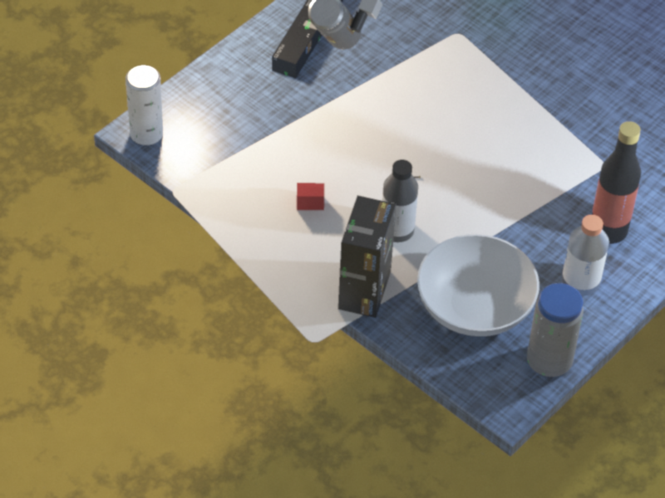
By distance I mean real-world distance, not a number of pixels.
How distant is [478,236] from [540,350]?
228 mm

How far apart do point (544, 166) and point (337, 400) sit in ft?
3.12

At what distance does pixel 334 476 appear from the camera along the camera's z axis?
3869 mm

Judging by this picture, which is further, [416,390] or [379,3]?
[416,390]

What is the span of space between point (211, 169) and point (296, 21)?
1.066 feet

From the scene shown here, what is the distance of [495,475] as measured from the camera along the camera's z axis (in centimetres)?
388.0

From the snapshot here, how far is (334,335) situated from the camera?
407.6 cm

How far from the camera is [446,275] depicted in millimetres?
3036

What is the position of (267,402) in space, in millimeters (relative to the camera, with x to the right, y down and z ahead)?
(-128, 303, 3970)

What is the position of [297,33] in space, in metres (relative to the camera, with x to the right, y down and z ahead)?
(-0.058, -0.354, 3.312)

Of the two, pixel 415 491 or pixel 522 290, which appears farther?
pixel 415 491

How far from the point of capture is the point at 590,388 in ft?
13.16

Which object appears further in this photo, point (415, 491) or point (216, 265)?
point (216, 265)

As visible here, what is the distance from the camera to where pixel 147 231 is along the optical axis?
13.883ft

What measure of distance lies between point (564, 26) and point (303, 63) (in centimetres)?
44.9

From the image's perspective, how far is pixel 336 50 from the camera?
10.958 feet

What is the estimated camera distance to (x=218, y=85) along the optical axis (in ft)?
10.78
